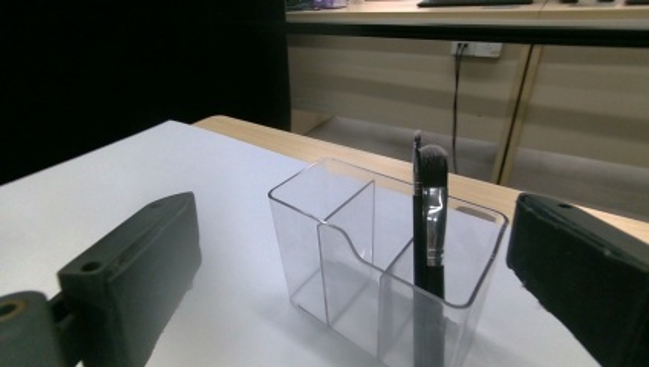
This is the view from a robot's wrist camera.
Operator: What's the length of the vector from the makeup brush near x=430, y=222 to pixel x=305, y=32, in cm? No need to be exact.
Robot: 113cm
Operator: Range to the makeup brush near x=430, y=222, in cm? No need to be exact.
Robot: 19cm
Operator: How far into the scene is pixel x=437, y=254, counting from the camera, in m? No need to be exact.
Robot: 0.19m
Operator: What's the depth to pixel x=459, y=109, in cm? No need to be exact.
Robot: 137cm
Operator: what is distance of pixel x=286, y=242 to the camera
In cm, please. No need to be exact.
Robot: 22cm
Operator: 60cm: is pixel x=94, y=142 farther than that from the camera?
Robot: yes
